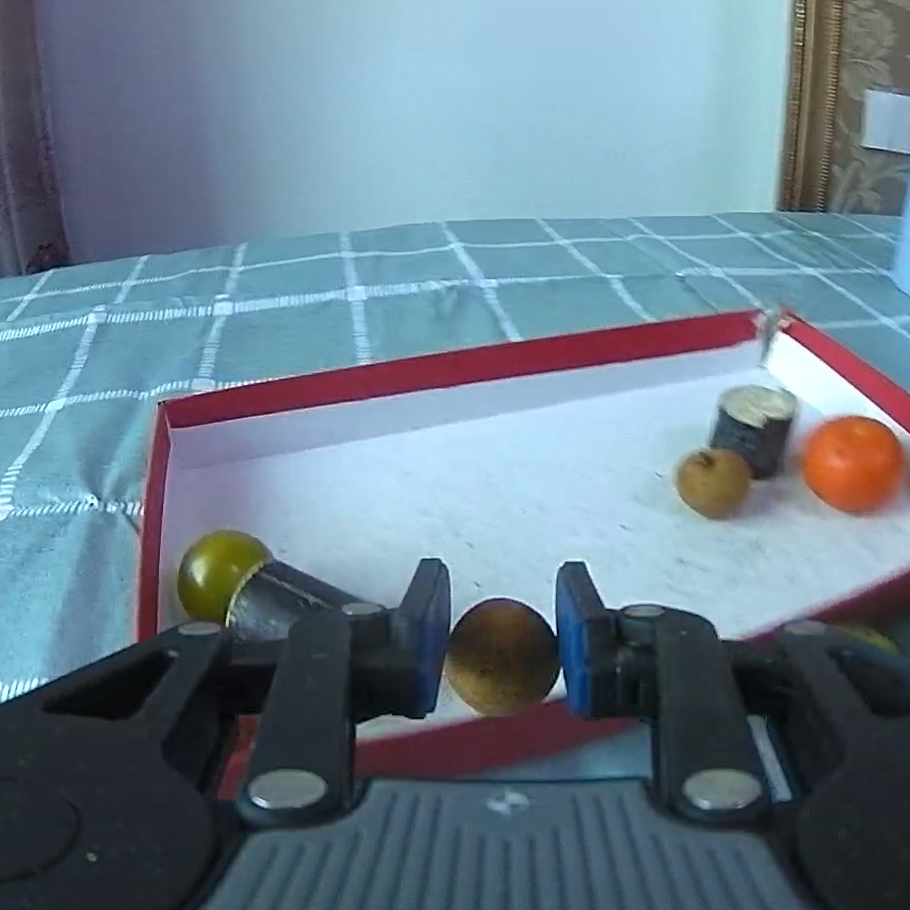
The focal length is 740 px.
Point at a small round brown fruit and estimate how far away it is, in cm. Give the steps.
Position in the image: (502, 658)
Endpoints: (461, 699), (542, 618)
Apparent size = √((542 - 461)² + (699 - 618)²) = 115 px
Real size ≈ 2.2 cm
Distance = focal length × real size / apparent size = 740 × 2.2 / 115 = 14.2 cm
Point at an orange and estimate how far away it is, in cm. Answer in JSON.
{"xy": [855, 464], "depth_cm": 27.2}
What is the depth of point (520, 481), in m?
0.301
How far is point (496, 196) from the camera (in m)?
1.139
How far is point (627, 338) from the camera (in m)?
0.362
